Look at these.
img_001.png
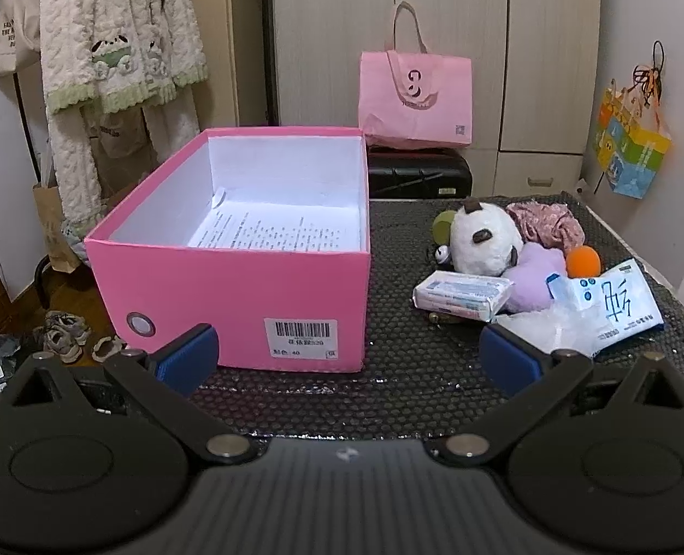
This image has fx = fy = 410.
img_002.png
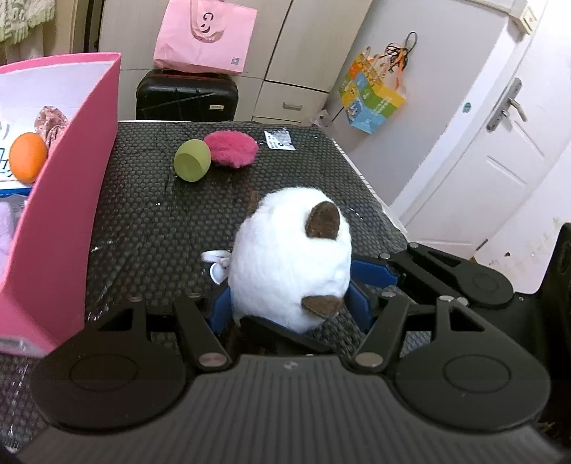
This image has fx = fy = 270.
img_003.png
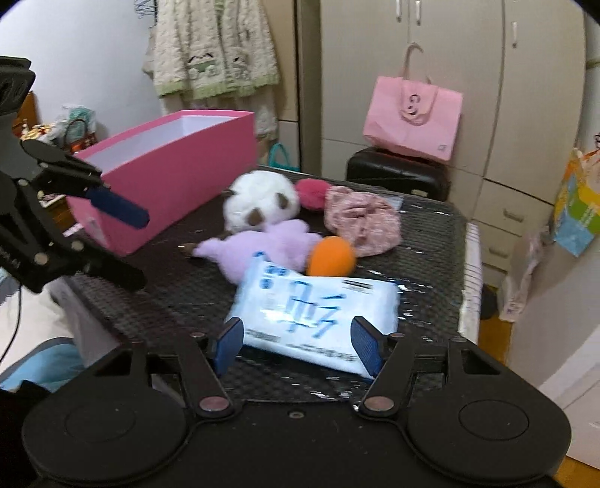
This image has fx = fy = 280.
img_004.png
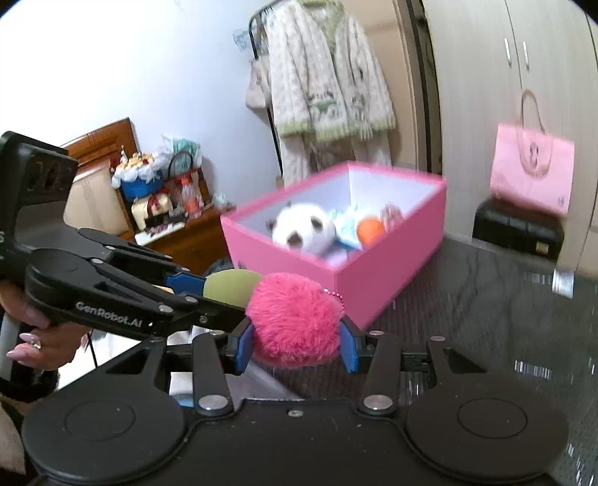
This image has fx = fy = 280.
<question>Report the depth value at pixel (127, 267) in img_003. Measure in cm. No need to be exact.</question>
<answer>14 centimeters</answer>
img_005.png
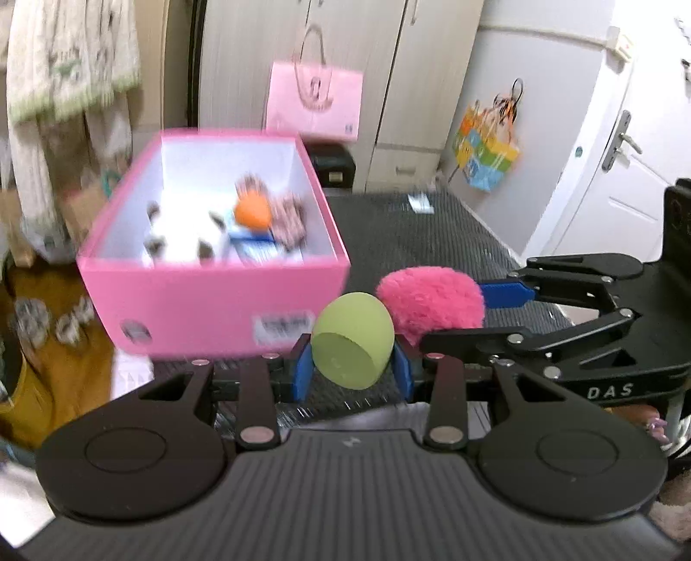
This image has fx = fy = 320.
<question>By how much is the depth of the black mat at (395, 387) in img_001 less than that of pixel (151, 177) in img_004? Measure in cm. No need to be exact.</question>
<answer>77 centimeters</answer>
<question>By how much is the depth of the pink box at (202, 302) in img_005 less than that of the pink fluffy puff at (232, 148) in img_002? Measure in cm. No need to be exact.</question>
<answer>7 centimeters</answer>
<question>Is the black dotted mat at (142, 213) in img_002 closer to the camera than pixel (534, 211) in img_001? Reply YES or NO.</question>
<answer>YES</answer>
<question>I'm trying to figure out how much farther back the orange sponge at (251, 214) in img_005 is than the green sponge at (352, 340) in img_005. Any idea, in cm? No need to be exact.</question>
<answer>20 centimeters</answer>
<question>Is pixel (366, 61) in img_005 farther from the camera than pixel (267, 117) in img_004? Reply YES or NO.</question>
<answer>NO</answer>
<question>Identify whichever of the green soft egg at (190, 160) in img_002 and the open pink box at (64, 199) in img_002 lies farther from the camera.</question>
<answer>the green soft egg</answer>
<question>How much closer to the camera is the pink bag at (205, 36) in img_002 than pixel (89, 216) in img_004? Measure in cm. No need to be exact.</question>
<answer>31 centimeters</answer>
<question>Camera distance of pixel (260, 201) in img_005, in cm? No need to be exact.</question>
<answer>33 centimeters</answer>
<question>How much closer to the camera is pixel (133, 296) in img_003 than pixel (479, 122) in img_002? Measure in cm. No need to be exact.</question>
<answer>37 centimeters</answer>
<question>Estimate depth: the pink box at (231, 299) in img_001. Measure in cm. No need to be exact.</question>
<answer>27 centimeters</answer>
